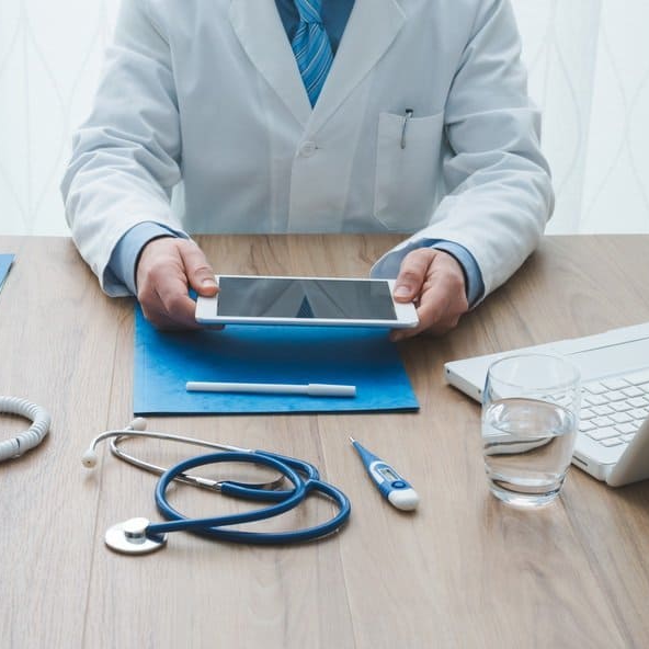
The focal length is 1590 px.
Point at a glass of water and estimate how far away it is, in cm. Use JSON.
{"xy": [528, 427], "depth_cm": 114.7}
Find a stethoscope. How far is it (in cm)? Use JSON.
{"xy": [216, 525], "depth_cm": 109.0}
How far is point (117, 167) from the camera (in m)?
1.611
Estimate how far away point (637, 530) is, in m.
1.111
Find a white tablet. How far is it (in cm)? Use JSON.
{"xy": [304, 302], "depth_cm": 136.2}
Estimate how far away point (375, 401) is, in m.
1.264
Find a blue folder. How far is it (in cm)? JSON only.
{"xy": [268, 365], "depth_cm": 132.7}
